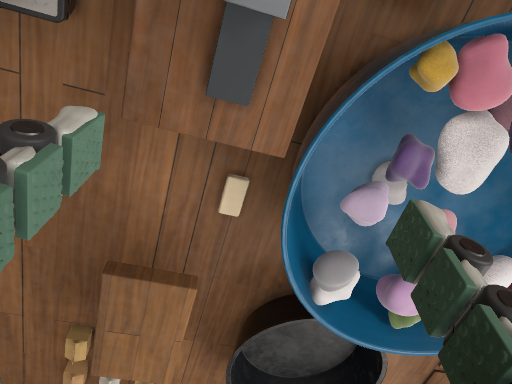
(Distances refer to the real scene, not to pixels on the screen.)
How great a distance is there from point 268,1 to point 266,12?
2.1 centimetres

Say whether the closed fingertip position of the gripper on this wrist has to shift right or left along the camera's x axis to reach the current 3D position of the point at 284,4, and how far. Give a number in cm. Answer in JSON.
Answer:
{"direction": "right", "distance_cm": 5.9}

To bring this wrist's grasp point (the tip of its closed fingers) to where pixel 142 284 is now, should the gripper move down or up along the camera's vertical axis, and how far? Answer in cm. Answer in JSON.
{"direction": "down", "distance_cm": 34.5}

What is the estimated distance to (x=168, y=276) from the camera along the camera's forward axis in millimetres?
1492

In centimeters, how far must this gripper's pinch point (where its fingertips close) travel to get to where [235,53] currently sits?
91.2

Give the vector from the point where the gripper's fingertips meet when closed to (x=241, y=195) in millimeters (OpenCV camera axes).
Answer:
(-59, 18, 1433)

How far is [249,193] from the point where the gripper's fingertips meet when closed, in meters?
1.471

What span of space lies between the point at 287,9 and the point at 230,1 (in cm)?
11.9

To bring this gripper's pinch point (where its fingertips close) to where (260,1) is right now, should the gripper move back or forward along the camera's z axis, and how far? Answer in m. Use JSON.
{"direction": "forward", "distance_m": 0.659}

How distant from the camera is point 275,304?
1.869m

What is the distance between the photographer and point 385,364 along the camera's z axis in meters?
1.885

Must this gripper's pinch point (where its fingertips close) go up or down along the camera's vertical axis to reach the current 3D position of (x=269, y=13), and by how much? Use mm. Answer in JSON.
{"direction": "up", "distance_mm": 370}

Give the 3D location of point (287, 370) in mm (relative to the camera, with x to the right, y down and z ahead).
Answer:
(176, 1000, 2198)

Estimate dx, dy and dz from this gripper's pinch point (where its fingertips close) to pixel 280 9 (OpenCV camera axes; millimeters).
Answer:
(51, -376, 668)

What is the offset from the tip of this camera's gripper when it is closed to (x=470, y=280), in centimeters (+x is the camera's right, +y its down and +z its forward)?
(6.1, 2.9, -3.8)

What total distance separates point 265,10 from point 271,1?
0.068 feet

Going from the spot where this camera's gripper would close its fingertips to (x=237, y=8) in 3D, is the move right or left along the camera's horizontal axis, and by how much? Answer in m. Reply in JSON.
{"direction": "left", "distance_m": 0.044}

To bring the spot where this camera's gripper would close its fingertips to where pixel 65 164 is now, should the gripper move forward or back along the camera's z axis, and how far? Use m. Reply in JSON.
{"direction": "back", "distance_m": 0.028}

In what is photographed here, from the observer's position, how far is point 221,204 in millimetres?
1601

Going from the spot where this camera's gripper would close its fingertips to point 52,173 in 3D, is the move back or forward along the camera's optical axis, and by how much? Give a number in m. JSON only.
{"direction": "back", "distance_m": 0.041}
